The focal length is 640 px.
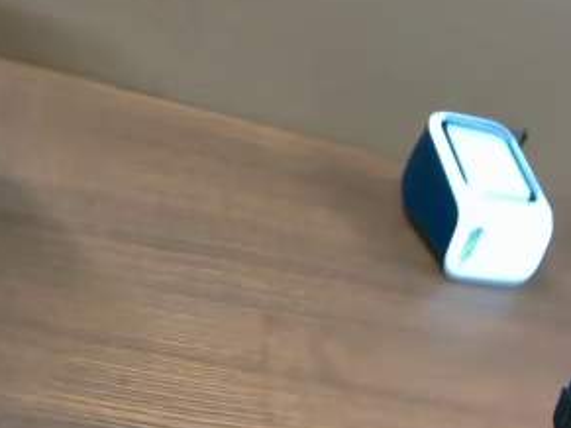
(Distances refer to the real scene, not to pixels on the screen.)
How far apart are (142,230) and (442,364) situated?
0.210 meters

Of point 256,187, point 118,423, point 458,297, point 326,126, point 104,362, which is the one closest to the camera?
point 118,423

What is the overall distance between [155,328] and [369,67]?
1.201ft

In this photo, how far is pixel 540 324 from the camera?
48.9 cm

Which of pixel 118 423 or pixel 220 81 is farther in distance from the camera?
pixel 220 81

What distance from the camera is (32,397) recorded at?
289 millimetres

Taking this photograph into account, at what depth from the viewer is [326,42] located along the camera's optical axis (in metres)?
0.597

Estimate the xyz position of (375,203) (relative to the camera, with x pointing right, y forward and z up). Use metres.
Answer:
(0.078, 0.566, 0.010)

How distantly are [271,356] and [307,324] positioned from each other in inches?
1.64

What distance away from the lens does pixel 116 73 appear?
59.7 cm

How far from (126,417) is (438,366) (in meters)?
0.202

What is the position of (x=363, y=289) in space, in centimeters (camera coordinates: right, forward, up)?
(5.4, 45.2, -5.2)

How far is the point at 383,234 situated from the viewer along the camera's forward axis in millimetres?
526

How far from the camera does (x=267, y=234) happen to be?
18.48 inches

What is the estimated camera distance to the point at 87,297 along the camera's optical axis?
35.4 cm

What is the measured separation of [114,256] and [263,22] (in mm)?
291

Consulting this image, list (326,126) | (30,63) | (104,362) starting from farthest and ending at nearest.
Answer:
(326,126) > (30,63) > (104,362)

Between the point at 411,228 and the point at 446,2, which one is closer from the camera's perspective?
the point at 411,228

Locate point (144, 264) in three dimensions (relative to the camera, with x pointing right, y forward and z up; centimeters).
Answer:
(-8.9, 39.5, -3.1)

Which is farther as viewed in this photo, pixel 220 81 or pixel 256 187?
pixel 220 81

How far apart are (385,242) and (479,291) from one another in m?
0.079

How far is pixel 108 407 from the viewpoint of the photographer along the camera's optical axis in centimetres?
29.9

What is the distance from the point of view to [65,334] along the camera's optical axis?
0.327m
